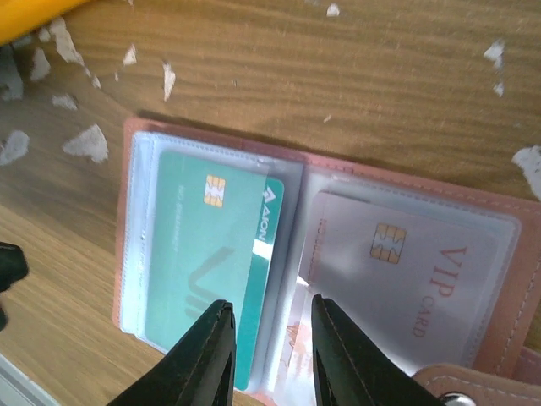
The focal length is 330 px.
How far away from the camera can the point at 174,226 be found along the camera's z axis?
0.432 feet

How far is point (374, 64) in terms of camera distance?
104mm

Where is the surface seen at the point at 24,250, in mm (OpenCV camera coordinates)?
(-155, 29, 204)

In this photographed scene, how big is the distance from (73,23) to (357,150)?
0.495 ft

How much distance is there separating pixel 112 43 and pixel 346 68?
0.110 meters

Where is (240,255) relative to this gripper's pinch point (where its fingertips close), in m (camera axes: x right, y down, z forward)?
(-0.012, -0.015, 0.024)

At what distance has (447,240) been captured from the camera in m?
0.097

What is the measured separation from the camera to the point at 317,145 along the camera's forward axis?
11.5 centimetres

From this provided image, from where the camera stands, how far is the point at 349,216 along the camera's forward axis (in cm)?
10.9

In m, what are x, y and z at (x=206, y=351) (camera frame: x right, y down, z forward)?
(-0.013, 0.030, 0.068)

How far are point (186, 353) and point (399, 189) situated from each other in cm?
7.8

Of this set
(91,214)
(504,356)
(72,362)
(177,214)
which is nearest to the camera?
(504,356)

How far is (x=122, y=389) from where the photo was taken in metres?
0.181

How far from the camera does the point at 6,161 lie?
7.83 inches

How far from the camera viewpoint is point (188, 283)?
133 mm

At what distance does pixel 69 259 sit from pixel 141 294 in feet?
0.227

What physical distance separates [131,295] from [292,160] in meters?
0.096

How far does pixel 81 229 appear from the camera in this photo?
0.177 m

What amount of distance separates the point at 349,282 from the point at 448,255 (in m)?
0.031

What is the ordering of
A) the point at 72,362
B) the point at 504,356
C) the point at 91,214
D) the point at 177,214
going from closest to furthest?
the point at 504,356 → the point at 177,214 → the point at 91,214 → the point at 72,362

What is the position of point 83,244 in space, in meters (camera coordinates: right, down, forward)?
(-0.102, 0.021, 0.178)

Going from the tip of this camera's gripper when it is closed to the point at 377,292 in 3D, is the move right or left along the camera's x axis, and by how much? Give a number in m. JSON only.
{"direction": "right", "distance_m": 0.033}

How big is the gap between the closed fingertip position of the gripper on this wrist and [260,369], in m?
0.048

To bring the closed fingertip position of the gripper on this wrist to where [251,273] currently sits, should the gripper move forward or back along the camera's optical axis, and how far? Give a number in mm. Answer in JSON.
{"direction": "forward", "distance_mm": 23}

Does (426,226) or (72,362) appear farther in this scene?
(72,362)

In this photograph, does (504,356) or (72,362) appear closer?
(504,356)

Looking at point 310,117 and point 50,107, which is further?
point 50,107
